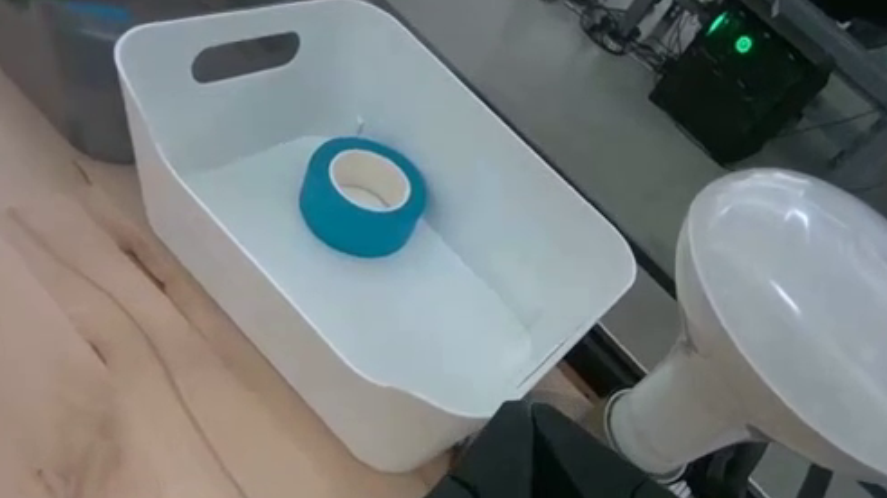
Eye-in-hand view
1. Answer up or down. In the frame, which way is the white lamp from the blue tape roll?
down
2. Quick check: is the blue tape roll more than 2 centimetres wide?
yes
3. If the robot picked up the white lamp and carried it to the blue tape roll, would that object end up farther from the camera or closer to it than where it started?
farther
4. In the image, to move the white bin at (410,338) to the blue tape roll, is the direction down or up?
up
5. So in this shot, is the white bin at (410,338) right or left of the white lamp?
left
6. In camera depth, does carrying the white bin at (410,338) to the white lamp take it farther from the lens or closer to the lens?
closer
